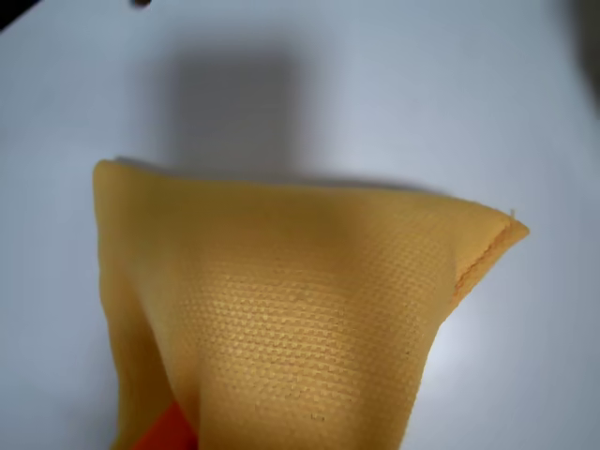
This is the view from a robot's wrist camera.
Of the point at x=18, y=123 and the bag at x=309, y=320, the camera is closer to the bag at x=309, y=320.
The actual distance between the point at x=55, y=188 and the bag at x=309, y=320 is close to 4 inches.
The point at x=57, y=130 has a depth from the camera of 5 inches.
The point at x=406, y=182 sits 5 inches from the camera.
